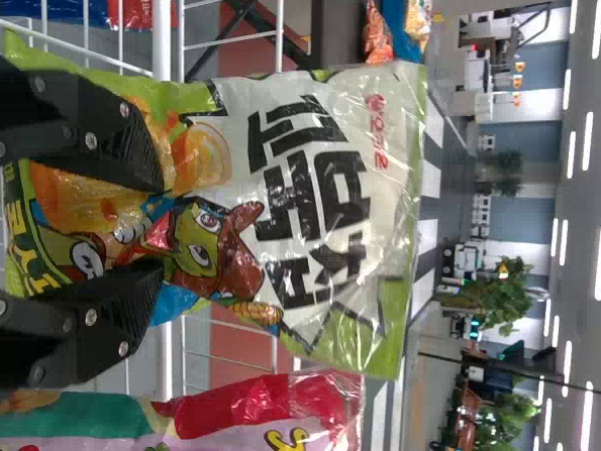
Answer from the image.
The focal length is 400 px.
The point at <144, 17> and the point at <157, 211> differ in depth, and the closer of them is the point at <157, 211>.
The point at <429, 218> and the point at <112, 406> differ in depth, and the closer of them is the point at <112, 406>.
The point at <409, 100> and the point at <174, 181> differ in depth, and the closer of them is the point at <174, 181>.
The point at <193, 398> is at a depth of 225 millimetres.
